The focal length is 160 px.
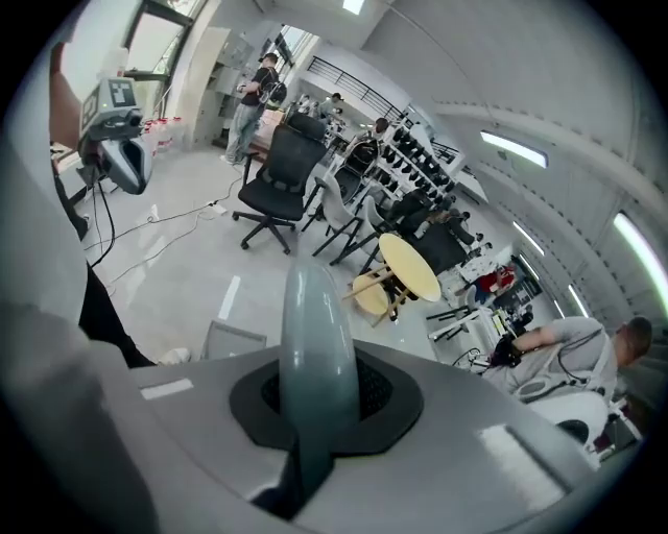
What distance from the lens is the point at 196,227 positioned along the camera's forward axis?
106.4cm

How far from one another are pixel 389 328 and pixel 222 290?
1546 millimetres

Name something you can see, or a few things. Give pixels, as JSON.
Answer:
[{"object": "dustpan handle", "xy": [310, 345]}]

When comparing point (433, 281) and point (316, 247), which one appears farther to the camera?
point (316, 247)

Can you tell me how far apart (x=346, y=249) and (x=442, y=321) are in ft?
6.781

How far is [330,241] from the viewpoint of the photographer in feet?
4.668

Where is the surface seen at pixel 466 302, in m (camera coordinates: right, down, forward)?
(1.629, 0.498, 1.595)

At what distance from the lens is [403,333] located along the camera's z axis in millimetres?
1584

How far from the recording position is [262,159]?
2431mm

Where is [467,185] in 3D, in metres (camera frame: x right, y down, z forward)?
(4.767, -2.812, 4.346)

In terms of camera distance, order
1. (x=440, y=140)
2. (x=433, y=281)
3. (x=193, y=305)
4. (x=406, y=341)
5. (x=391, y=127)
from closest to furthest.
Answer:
(x=193, y=305), (x=433, y=281), (x=406, y=341), (x=391, y=127), (x=440, y=140)

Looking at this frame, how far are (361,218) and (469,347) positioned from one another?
3.143 meters

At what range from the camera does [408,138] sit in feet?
7.195

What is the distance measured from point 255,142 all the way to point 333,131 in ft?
6.927

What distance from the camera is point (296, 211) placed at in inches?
45.78

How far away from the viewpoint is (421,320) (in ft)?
6.258

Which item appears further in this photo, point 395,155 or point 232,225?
point 395,155

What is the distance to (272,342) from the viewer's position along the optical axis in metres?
0.907
